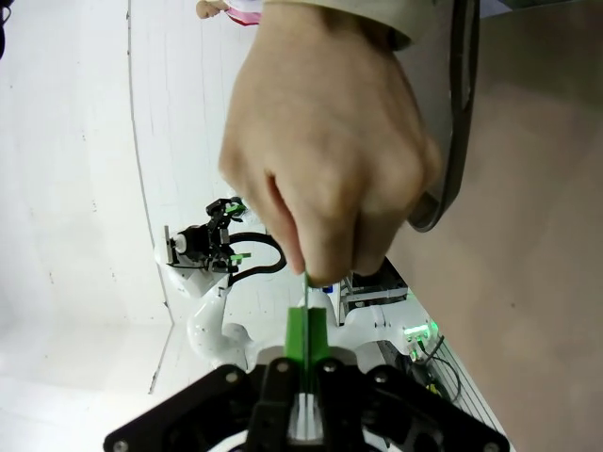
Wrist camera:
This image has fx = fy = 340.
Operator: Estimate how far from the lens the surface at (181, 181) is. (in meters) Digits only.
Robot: 3.05
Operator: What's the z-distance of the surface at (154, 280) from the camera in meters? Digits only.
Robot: 3.44
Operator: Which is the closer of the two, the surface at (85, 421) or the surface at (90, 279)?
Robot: surface at (85, 421)
